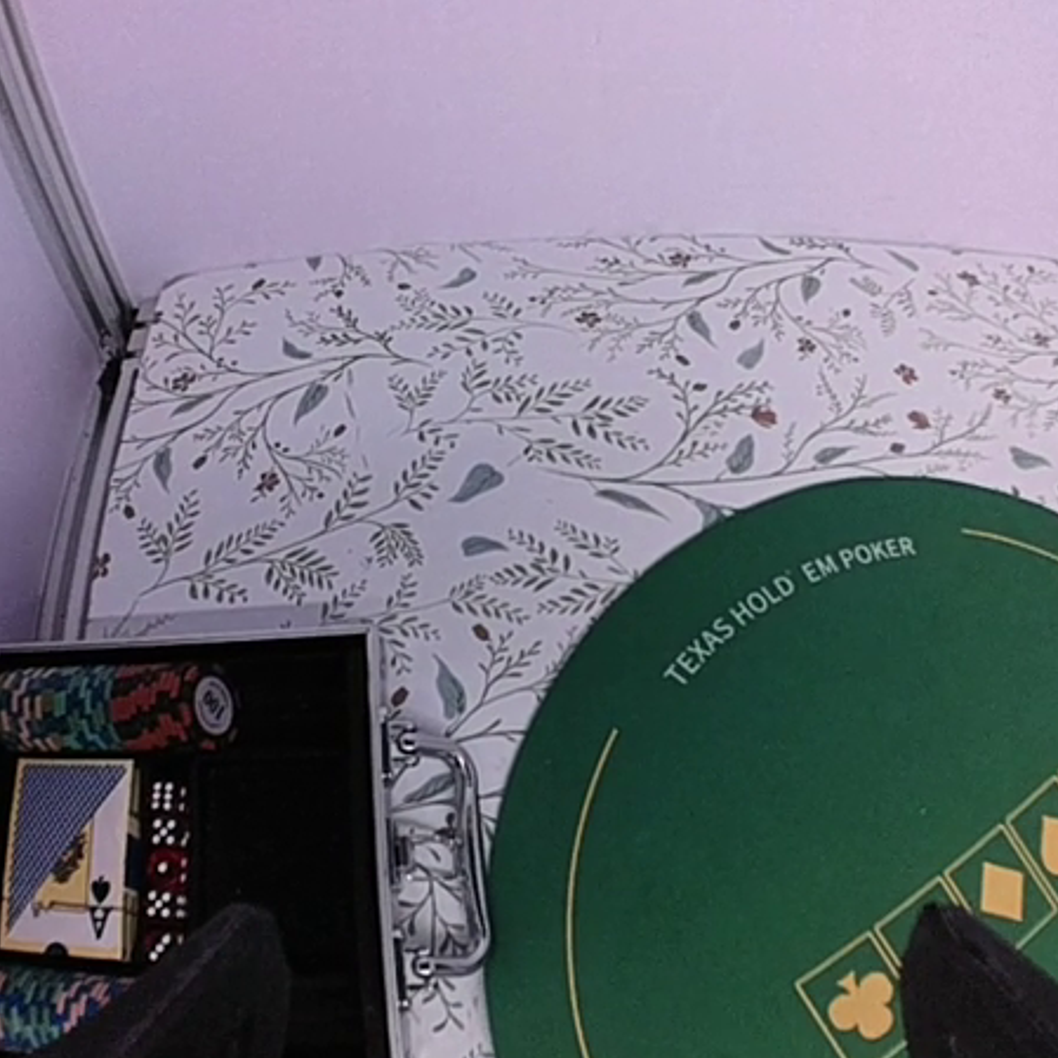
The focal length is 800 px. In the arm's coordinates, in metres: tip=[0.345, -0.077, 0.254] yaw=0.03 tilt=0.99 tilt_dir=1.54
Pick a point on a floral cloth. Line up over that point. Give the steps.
Floral cloth: at (444, 444)
Going straight down, the gripper lands at: (541, 977)
Offset right in the image ≈ -0.062 m
Offset up in the image ≈ 0.273 m
Image right, in the arm's axes = (cos(yaw), sin(yaw)) = (cos(0.03), sin(0.03)) = (1.000, 0.030)
Image up, in the arm's axes = (-sin(yaw), cos(yaw)) = (-0.030, 1.000)
Move = offset right × image right + offset up × image up = -0.062 × (1.000, 0.030) + 0.273 × (-0.030, 1.000) = (-0.070, 0.271) m
New position = tip + move = (0.345, -0.077) + (-0.070, 0.271) = (0.275, 0.194) m
Length of the move = √((-0.070)² + 0.271²) = 0.280 m
Lined up to begin with (within 0.02 m)? 0.280 ≥ 0.02, so no
